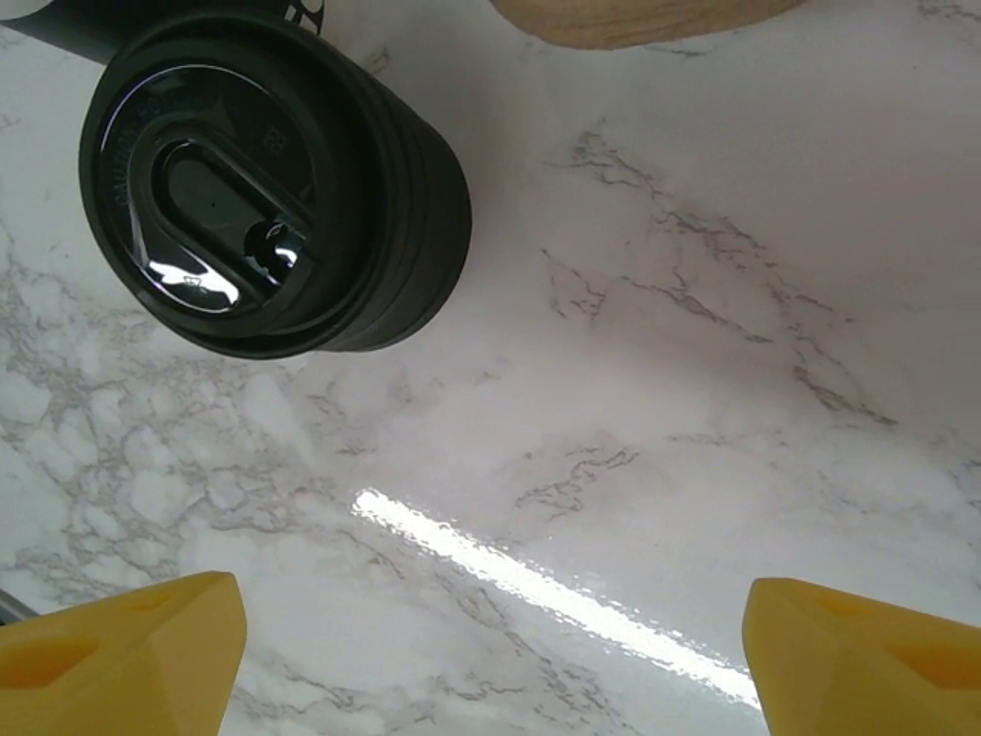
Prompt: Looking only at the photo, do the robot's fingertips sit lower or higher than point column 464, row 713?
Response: Higher

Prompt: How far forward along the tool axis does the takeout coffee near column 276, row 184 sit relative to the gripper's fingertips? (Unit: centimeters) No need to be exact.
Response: 8 cm

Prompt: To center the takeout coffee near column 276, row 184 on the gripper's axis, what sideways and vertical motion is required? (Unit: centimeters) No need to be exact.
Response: Left by 5 cm and up by 5 cm

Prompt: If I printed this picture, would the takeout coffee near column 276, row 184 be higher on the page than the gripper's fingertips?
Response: Yes

